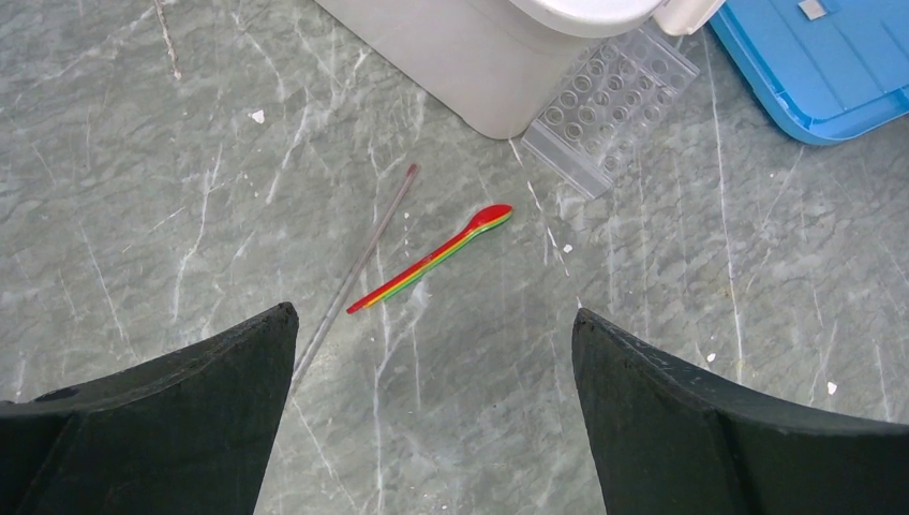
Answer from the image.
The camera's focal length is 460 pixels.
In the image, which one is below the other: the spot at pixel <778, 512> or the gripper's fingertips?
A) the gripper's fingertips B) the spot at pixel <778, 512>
B) the spot at pixel <778, 512>
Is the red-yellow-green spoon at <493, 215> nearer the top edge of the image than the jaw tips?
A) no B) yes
B) yes
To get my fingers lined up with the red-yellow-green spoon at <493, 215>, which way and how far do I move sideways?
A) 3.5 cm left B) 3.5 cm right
B) 3.5 cm right
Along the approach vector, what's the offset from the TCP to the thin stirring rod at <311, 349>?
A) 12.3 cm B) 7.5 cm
B) 7.5 cm
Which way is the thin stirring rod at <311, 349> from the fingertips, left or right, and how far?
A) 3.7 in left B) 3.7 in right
A) 3.7 in left
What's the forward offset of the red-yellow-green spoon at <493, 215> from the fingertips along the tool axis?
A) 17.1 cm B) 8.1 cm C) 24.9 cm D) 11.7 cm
A) 17.1 cm
